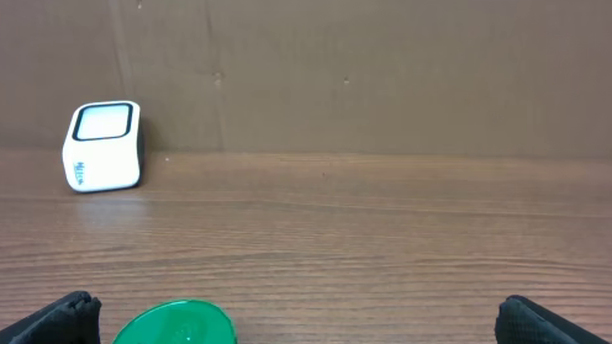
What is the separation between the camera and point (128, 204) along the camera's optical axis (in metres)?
0.50

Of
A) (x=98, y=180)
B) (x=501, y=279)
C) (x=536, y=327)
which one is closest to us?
(x=536, y=327)

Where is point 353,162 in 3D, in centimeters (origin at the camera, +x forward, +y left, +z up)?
(60.6, -7.2, 1.5)

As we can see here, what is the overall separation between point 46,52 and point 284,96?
0.37 metres

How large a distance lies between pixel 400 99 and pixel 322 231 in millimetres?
252

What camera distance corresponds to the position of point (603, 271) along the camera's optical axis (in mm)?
381

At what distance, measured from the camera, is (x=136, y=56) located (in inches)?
23.22

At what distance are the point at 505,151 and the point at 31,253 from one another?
0.63 meters

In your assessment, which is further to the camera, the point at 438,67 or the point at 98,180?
the point at 438,67

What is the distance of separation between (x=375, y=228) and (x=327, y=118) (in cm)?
21.9

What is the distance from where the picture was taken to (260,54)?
0.57 metres

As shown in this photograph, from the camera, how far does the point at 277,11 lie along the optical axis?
1.787 feet

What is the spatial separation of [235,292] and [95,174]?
0.27 meters

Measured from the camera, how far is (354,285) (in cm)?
36.8

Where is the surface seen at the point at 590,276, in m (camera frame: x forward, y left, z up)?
(0.374, -0.268, -0.099)

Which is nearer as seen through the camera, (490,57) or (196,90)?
(490,57)

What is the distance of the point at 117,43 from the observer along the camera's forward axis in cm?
58.4

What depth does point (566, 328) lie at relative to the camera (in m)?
0.07

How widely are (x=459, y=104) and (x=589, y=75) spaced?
175mm

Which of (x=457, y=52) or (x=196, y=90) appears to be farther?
(x=196, y=90)

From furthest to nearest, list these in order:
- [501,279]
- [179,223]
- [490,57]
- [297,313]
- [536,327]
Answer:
[490,57] → [179,223] → [501,279] → [297,313] → [536,327]

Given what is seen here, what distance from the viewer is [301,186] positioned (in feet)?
1.76

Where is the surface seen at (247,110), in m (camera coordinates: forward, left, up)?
(0.613, 0.090, 0.095)
